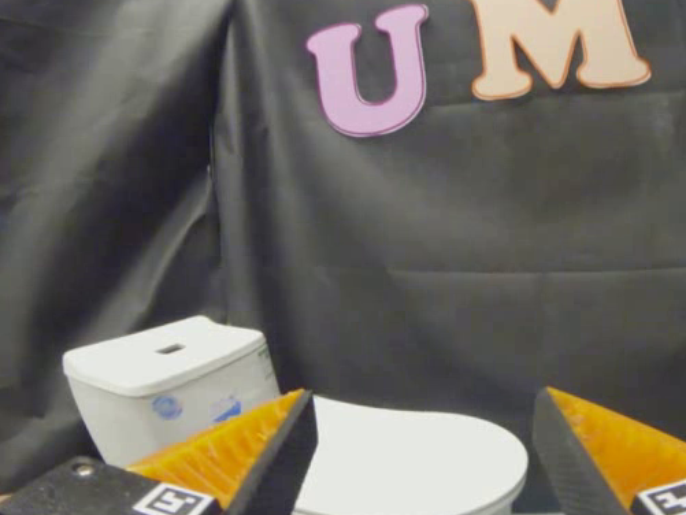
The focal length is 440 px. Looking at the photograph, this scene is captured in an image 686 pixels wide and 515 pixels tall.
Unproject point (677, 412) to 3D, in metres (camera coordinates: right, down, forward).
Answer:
(0.584, 0.368, 0.596)

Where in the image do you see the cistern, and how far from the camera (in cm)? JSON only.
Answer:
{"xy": [167, 382], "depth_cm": 52.8}

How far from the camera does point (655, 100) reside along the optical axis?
22.75 inches

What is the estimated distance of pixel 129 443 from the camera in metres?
0.506

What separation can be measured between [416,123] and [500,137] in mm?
164

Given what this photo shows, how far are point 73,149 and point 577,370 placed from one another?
3.492 ft

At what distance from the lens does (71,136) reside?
74.7cm

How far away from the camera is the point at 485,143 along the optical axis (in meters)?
0.728

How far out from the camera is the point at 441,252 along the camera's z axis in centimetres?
76.8

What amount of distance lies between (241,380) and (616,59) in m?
0.903

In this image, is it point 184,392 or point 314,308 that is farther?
point 314,308

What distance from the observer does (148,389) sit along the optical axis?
49.7 cm

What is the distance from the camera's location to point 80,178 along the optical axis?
75.7 cm

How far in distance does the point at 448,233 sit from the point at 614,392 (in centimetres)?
45.5

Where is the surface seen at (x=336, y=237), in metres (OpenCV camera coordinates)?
(-0.014, -0.044, 0.869)

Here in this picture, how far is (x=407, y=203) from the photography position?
79.5 centimetres

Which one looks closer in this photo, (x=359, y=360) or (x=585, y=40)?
(x=585, y=40)

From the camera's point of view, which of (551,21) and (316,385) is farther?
(316,385)

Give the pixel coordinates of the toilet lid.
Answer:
[407, 465]
